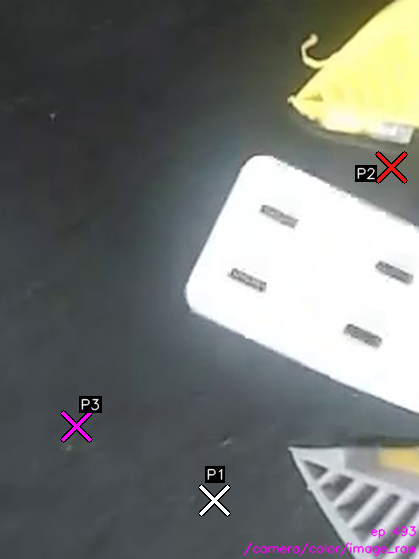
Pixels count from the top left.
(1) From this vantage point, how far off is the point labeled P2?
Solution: 15.7 centimetres.
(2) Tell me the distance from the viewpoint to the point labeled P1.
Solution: 16.0 centimetres.
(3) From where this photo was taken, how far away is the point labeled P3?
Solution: 16.3 centimetres.
